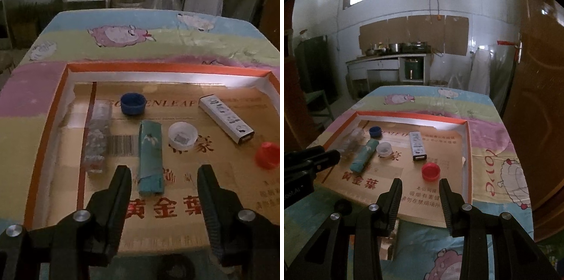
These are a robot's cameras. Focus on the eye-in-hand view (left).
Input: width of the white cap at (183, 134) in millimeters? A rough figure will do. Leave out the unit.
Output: 31
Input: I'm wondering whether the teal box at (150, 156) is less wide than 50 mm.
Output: Yes.
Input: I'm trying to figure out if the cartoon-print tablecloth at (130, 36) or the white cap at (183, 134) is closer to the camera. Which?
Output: white cap
